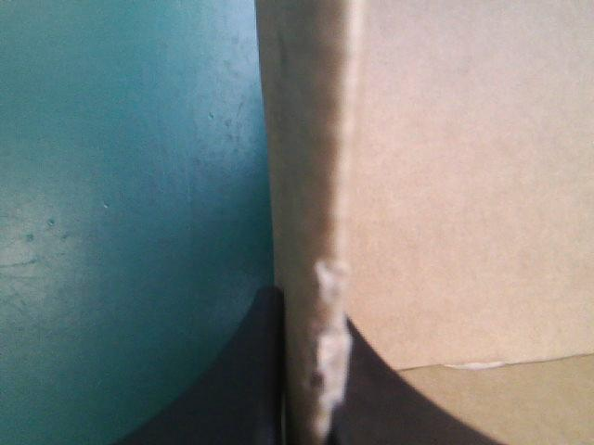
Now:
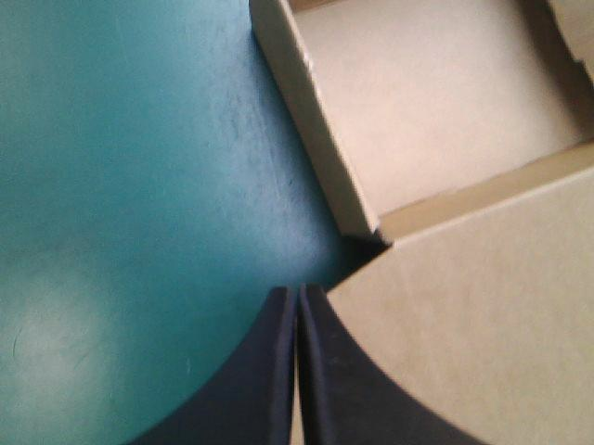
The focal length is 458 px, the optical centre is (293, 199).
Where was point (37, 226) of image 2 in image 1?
out of view
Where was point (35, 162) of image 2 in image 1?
out of view
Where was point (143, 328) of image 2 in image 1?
out of view
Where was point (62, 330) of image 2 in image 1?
out of view
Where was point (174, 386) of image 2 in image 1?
out of view
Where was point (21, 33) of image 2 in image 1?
out of view
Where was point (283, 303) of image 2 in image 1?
on the gripper
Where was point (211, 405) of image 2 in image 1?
on the gripper
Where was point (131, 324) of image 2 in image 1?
out of view
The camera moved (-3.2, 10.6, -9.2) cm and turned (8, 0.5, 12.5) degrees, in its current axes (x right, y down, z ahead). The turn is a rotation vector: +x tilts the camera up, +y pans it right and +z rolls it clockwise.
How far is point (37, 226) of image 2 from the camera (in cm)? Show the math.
Match in image 1: out of view, so can't triangulate
Depth by eye ~ 32.3 cm
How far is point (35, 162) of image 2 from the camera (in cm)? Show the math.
Match in image 1: out of view, so can't triangulate
Depth by eye ~ 32.9 cm
